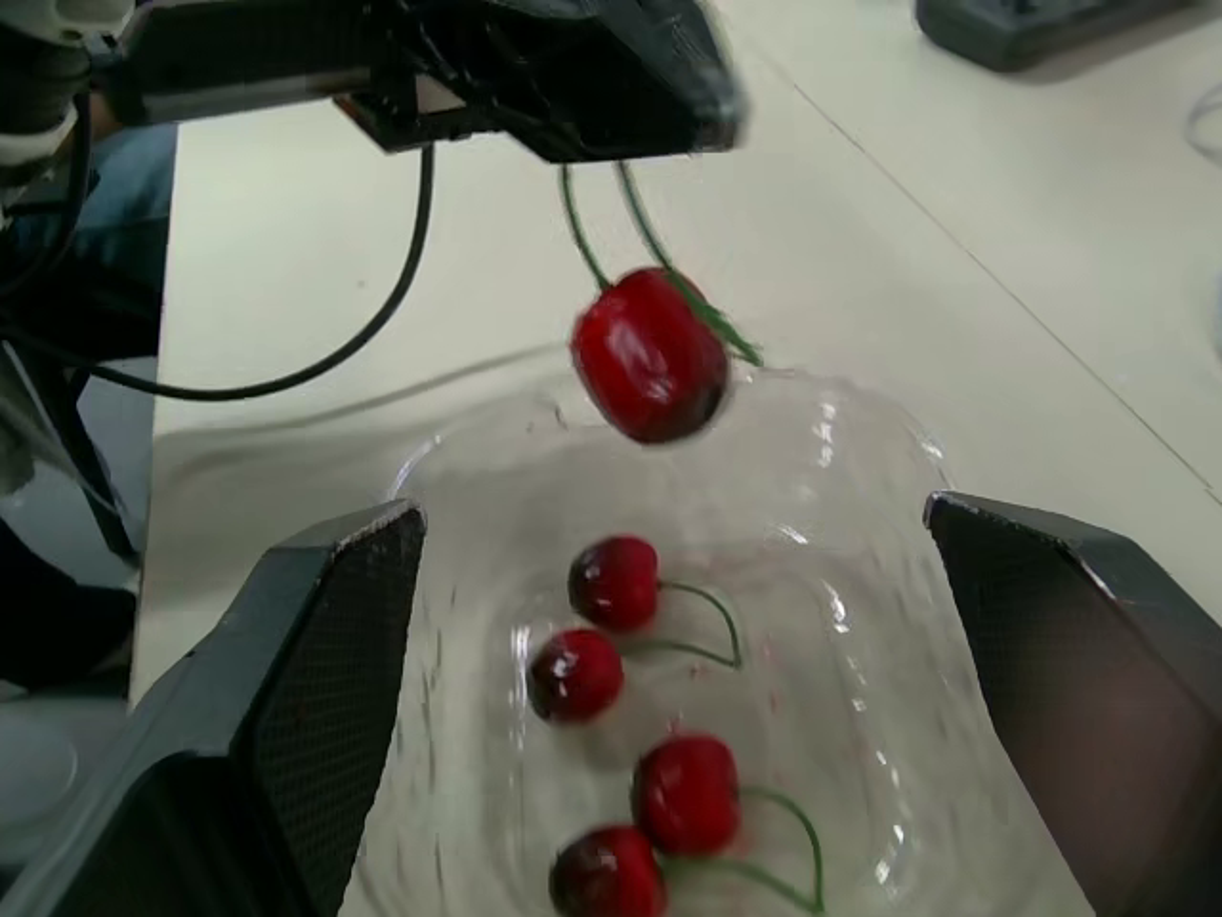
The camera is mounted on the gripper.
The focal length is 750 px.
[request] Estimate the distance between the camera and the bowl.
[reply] Close to 279 mm.
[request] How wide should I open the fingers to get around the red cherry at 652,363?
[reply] About 21 mm, judging by the image.
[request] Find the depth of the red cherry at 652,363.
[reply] Somewhere near 113 mm.
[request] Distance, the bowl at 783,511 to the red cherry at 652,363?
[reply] About 179 mm.
